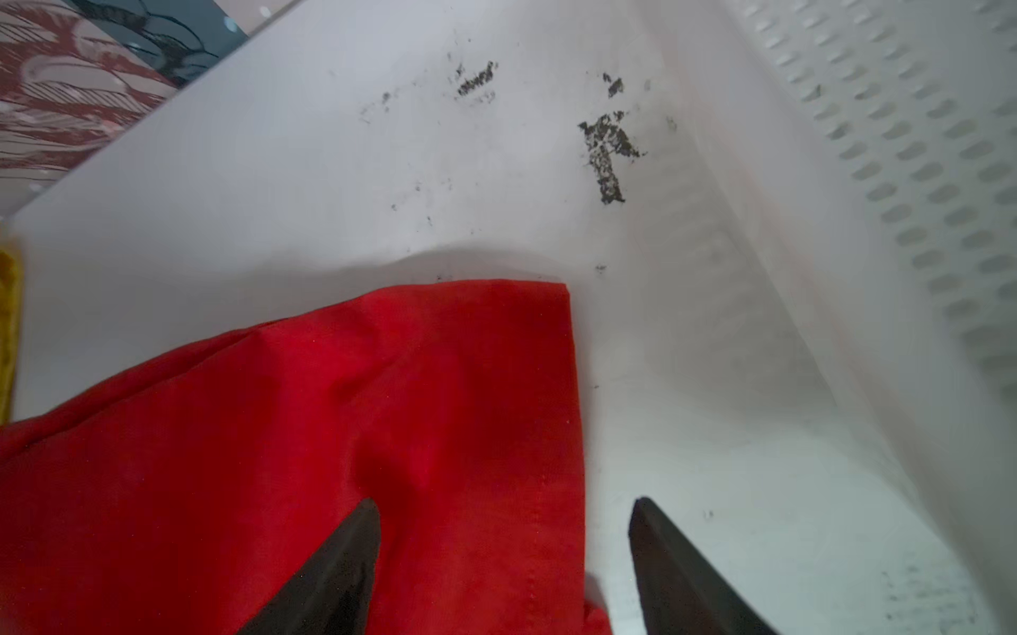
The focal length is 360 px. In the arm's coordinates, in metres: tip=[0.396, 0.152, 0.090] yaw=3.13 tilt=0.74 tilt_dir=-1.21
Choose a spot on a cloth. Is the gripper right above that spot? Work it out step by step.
Cloth: at (287, 387)
Where the gripper would land: (552, 465)
Offset right in the picture ≈ -0.134 m
Offset up in the picture ≈ 0.032 m
Picture right, in the arm's axes = (cos(yaw), sin(yaw)) = (cos(3.13), sin(3.13)) = (-1.000, 0.012)
Picture up, in the arm's axes = (-sin(yaw), cos(yaw)) = (-0.012, -1.000)
Move = offset right * picture right + offset up * picture up = -0.134 * (-1.000, 0.012) + 0.032 * (-0.012, -1.000) = (0.134, -0.034) m
Goal = tip + move = (0.396, 0.152) + (0.134, -0.034) = (0.530, 0.118) m
Length of the move = sqrt(0.134^2 + (-0.034)^2) = 0.138 m
Lined up (within 0.02 m)? 0.138 >= 0.02, so no
